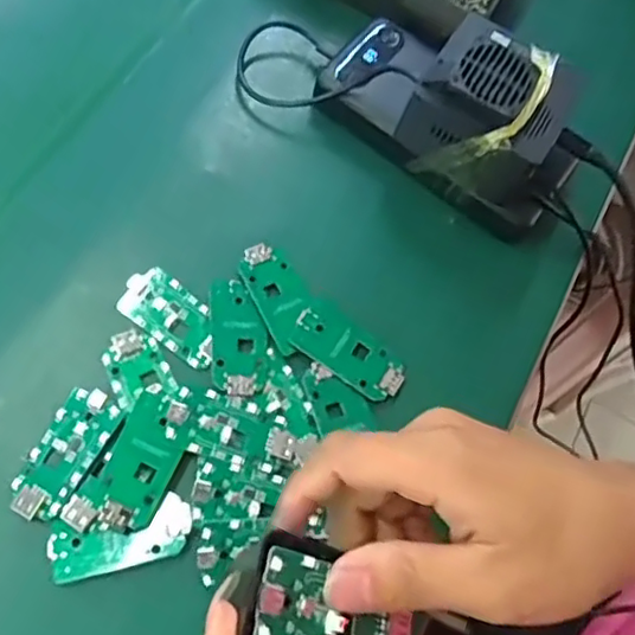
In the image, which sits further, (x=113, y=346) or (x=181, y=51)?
(x=181, y=51)

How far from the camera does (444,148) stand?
1.234 feet

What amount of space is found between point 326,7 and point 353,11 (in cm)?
2.1

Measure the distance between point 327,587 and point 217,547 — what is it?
3.82 inches

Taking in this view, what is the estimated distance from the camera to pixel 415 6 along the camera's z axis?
0.435 meters

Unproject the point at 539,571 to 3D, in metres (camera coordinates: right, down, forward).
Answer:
(0.075, 0.086, 0.244)

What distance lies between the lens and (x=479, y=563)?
0.809ft

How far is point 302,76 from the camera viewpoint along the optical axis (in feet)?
1.463

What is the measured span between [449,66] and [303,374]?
0.590ft

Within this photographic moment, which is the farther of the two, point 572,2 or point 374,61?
point 572,2

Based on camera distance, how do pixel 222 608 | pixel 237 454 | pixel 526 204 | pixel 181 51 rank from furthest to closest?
1. pixel 181 51
2. pixel 526 204
3. pixel 237 454
4. pixel 222 608

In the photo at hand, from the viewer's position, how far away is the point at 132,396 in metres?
0.346

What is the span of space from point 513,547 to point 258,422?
0.146 m

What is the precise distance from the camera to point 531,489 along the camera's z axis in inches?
9.88

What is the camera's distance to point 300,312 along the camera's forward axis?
374 mm

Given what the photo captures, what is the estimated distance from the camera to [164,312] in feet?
1.200

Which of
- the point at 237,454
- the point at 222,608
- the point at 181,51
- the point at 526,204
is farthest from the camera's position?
the point at 181,51

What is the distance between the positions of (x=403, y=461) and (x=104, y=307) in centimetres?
19.3

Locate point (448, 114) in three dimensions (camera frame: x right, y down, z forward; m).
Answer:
(0.068, -0.107, 0.358)

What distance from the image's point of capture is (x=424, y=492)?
0.250 m

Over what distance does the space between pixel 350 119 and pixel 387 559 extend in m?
0.263

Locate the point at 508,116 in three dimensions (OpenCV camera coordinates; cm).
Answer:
(9.6, -10.1, 34.5)

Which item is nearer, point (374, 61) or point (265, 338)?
point (265, 338)
